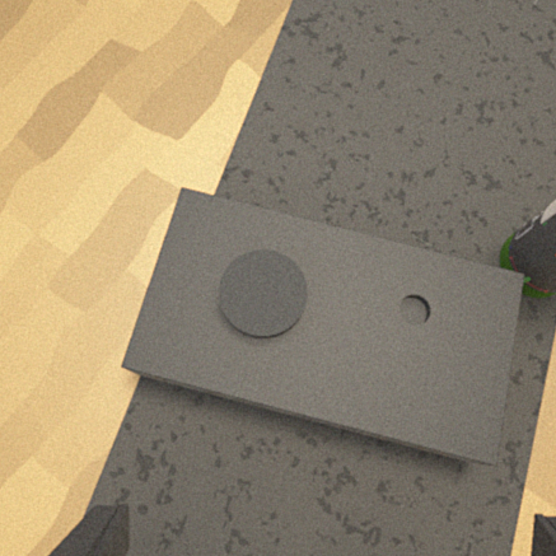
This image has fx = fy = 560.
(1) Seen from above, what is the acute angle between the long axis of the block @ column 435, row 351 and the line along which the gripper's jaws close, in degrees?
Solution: About 13°
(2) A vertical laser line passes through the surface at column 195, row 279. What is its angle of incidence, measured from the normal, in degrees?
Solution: About 0°
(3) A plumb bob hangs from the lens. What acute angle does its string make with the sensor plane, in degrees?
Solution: About 75°
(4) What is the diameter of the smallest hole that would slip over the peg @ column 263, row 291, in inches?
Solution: About 2 inches
